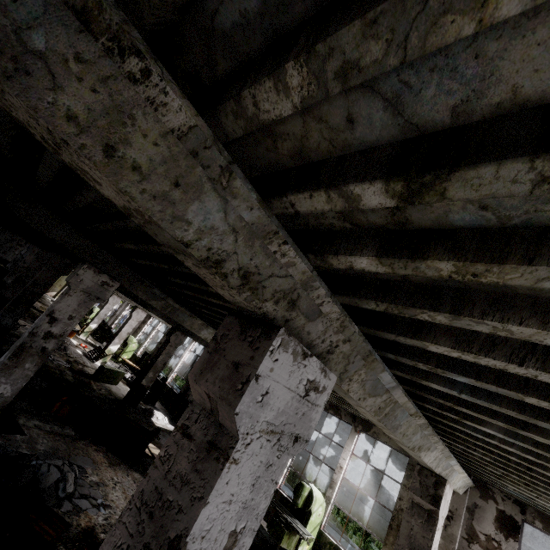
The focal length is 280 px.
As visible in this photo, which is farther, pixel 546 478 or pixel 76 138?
pixel 546 478

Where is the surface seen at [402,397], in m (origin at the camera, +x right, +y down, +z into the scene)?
(1.43, 1.37, 3.08)

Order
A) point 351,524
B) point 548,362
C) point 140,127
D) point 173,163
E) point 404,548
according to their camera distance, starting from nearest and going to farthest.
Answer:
point 140,127 → point 173,163 → point 548,362 → point 404,548 → point 351,524

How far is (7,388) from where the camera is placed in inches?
209

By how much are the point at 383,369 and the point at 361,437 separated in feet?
63.4

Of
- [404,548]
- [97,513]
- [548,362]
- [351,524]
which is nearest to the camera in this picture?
[548,362]

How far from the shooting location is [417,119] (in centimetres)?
104

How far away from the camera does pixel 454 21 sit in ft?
2.17

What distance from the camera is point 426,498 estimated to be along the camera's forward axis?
5.23 m

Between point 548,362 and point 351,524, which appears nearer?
point 548,362

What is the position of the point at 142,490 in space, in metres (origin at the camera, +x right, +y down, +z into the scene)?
(-0.81, 1.31, 1.67)

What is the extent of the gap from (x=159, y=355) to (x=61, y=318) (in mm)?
8398

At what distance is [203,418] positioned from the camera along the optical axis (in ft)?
5.74

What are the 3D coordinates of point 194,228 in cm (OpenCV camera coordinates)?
(-39, -22, 132)

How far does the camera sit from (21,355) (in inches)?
212

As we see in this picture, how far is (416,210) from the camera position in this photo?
138 cm

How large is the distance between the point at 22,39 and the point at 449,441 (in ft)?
22.6

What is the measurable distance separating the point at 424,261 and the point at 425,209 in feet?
0.86

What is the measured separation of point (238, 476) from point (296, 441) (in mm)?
481

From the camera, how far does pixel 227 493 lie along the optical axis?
1494mm

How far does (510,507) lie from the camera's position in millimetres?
6801

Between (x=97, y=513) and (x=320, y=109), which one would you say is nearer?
(x=320, y=109)

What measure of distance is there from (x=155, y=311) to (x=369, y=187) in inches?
535
